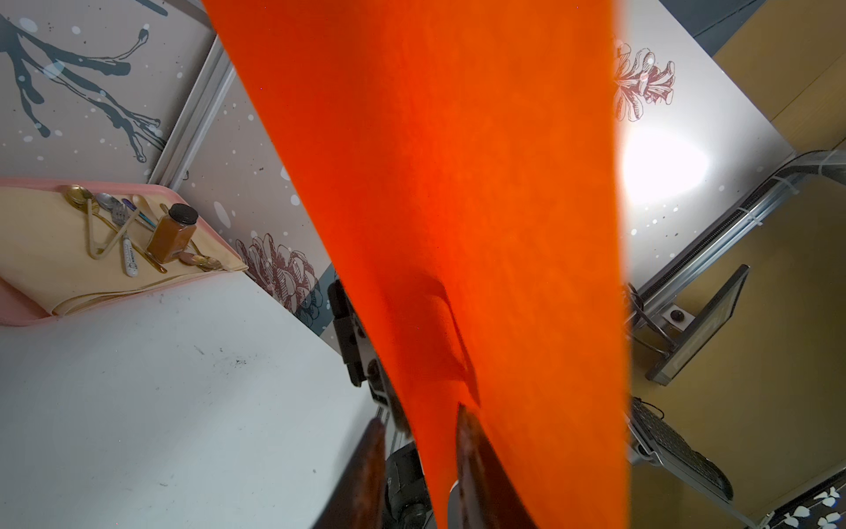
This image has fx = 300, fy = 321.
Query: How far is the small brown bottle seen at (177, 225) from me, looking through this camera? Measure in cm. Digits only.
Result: 54.1
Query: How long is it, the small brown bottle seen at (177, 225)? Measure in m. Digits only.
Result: 0.115
